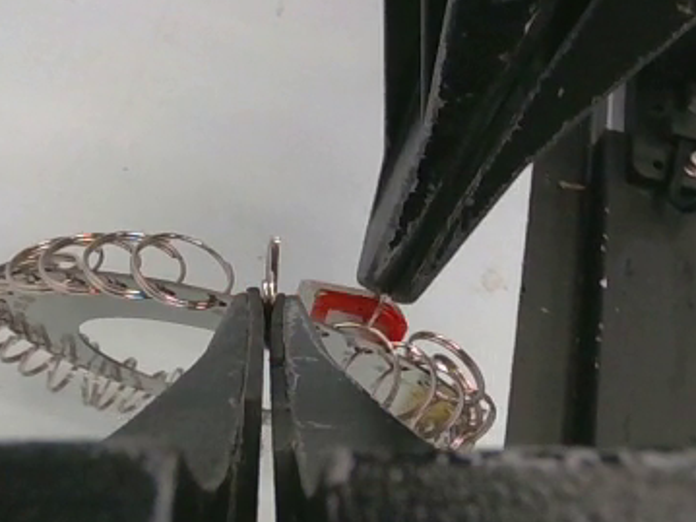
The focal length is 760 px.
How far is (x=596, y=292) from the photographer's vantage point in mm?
415

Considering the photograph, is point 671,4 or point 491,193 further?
point 491,193

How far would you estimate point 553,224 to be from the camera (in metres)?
0.435

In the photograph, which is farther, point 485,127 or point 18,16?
point 18,16

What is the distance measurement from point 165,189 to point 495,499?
0.377 meters

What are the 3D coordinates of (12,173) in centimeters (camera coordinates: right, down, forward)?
(-17.7, -4.6, 38.4)

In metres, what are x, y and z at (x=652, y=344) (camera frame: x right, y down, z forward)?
(0.154, 0.042, 0.404)

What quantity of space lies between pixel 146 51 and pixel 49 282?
0.283 meters

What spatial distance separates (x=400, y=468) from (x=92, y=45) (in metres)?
0.438

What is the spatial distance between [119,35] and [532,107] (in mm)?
361

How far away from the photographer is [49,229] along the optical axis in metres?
0.374

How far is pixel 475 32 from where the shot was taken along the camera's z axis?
122 mm

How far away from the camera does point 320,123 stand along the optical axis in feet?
1.405

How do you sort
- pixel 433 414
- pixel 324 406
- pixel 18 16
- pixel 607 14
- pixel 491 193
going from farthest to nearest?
1. pixel 18 16
2. pixel 433 414
3. pixel 491 193
4. pixel 607 14
5. pixel 324 406

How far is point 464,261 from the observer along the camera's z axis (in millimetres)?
410

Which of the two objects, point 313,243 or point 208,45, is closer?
point 313,243

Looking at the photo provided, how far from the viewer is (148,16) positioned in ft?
1.436

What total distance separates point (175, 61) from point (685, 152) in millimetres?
296

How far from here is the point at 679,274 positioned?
0.423 meters

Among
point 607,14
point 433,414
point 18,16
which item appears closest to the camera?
point 607,14

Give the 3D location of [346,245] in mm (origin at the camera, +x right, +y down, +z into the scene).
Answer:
(-2, -8, 400)

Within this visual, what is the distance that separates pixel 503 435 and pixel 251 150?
19.6 cm

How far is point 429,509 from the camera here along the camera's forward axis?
0.112ft
